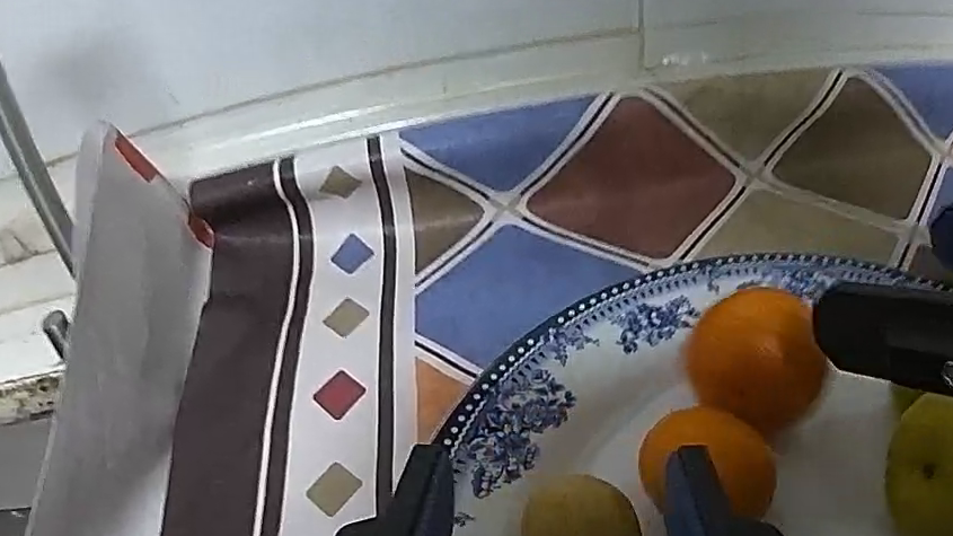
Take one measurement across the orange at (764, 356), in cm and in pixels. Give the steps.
True size ~ 3.8 cm
Endpoints: (697, 323), (822, 386)
Size in pixels = sqrt((822 - 697)**2 + (386 - 323)**2) = 140 px
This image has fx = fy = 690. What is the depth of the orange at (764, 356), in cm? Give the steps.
Depth = focal length * true size / size in pixels = 690 * 3.8 / 140 = 18.7 cm
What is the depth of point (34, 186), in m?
0.16
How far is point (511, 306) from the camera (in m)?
0.24
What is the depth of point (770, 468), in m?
0.16
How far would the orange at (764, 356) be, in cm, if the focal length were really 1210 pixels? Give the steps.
Depth = focal length * true size / size in pixels = 1210 * 3.8 / 140 = 32.8 cm
